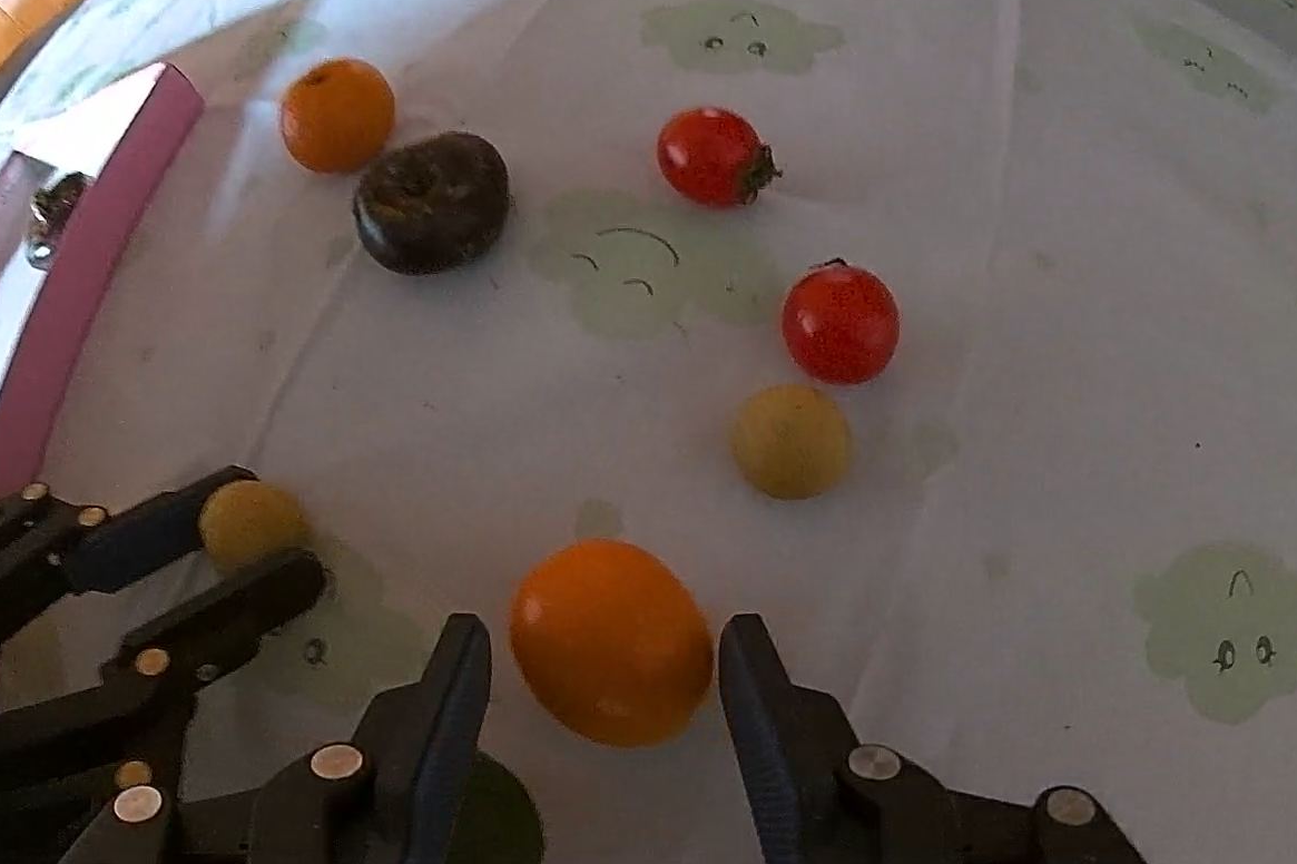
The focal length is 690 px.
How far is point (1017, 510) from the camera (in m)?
0.128
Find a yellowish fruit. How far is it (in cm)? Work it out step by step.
Position in the image: (787, 432)
Opposite edges: (730, 442), (852, 442)
Span in the image = 852 - 730 = 122 px
Physical span: about 2.4 cm
Depth = focal length * physical span / span in the image = 690 * 2.4 / 122 = 13.6 cm
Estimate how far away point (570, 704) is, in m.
0.114
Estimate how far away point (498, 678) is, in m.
0.141
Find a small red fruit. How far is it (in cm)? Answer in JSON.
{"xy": [714, 156], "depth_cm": 15.3}
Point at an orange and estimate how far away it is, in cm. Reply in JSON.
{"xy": [608, 634], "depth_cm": 11.2}
